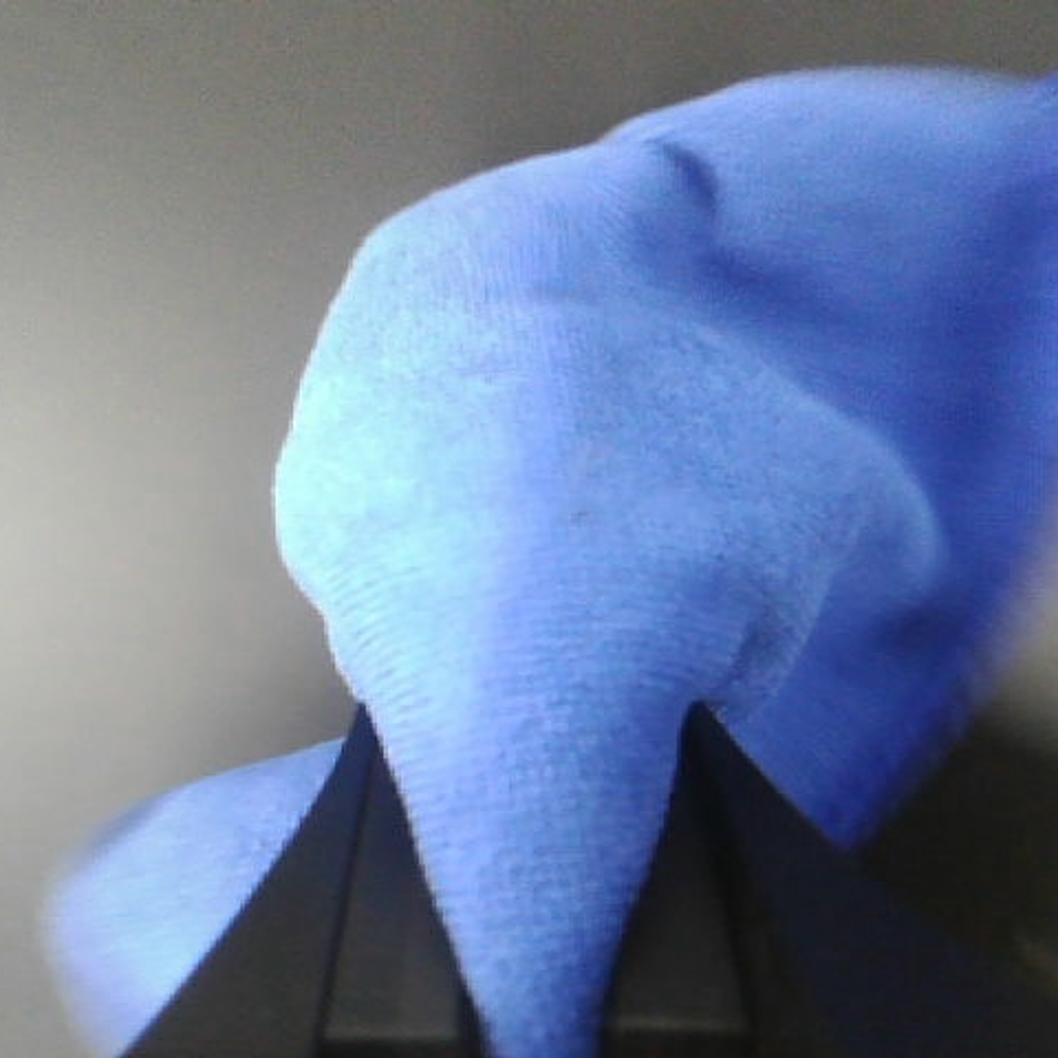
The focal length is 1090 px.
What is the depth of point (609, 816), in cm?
8.8
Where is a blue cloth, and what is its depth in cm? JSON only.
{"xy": [721, 406], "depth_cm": 13.0}
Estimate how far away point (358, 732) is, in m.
0.10
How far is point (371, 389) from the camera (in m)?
0.12
